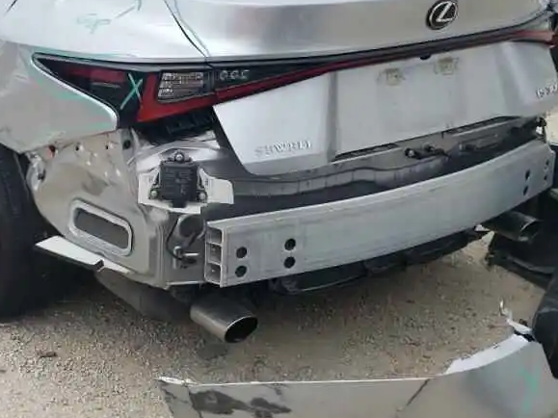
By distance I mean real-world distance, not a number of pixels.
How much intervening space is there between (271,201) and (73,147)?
1.79 feet

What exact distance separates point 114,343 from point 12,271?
0.43 meters

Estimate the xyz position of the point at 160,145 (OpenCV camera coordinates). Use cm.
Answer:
(-29, -16, 240)

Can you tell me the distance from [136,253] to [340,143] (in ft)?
1.94

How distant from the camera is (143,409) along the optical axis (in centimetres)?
283

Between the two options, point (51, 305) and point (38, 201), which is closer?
point (38, 201)

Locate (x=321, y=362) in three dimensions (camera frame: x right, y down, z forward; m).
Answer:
(0.13, 0.48, 3.11)

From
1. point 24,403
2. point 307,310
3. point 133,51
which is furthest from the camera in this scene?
point 307,310

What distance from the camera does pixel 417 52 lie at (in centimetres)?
268

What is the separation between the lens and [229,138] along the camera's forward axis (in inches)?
92.2

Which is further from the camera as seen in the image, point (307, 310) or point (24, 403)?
point (307, 310)

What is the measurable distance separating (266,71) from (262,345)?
1.08 m

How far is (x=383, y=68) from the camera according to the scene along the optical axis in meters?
2.62

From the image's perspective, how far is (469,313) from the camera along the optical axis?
350cm

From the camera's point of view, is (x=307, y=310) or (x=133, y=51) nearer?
(x=133, y=51)

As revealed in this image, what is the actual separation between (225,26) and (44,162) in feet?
2.20

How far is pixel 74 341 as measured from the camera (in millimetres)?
3125

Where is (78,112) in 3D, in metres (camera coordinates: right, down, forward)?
(-0.51, -0.25, 2.45)

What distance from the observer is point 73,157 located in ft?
8.33

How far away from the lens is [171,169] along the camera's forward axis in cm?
235

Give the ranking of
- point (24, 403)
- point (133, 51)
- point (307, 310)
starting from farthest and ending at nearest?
point (307, 310) > point (24, 403) > point (133, 51)

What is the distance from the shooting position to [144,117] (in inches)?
92.9

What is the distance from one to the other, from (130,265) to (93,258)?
143 millimetres
